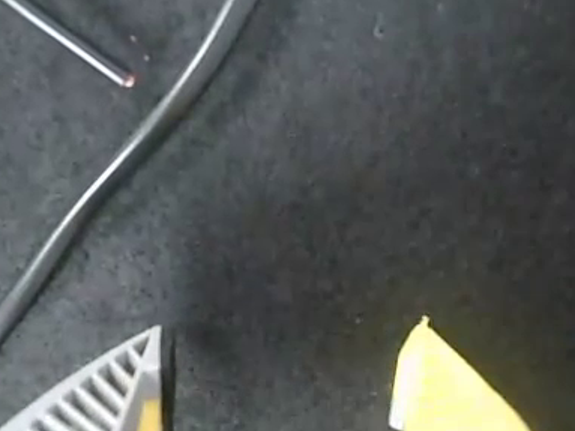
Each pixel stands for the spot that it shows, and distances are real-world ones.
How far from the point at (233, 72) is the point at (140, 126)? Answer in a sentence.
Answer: The Euclidean distance from the point at (140, 126) to the point at (233, 72) measures 2 centimeters.
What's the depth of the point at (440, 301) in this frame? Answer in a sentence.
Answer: The point at (440, 301) is at a depth of 13 centimeters.
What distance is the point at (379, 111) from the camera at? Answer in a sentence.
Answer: The scene depth at the point at (379, 111) is 12 centimeters.
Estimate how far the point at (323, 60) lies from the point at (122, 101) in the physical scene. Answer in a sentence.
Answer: Between the point at (122, 101) and the point at (323, 60), the distance is 4 centimeters.
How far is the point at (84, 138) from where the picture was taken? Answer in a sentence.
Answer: The distance between the lens and the point at (84, 138) is 12 centimeters.
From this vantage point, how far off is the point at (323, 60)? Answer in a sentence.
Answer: The point at (323, 60) sits 12 centimeters from the camera.
